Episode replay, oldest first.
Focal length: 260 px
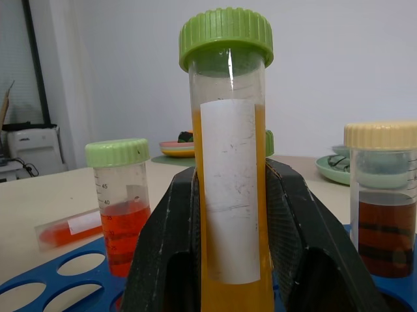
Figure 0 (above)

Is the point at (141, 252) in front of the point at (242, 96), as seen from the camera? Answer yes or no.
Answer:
yes
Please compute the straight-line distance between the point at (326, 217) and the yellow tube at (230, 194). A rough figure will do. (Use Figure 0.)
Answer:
3 cm
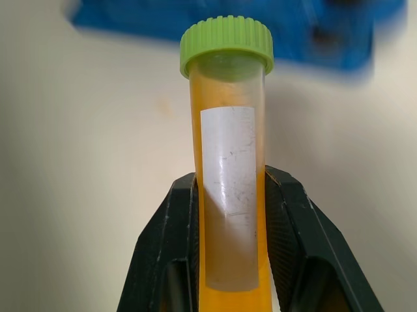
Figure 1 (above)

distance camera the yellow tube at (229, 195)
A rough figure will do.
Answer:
8 cm
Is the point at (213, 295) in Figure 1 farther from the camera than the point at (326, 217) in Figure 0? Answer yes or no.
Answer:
yes
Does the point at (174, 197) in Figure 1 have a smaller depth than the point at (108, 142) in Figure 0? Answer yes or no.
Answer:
yes
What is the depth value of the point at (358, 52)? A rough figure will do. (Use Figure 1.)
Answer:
17 cm
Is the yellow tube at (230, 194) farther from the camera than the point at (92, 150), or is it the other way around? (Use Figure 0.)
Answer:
the point at (92, 150)
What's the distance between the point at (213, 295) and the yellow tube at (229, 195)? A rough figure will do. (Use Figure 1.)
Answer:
3 cm
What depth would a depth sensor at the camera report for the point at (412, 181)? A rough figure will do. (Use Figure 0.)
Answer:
12 cm
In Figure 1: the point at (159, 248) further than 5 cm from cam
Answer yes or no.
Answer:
yes
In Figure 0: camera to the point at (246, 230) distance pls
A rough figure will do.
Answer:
8 cm
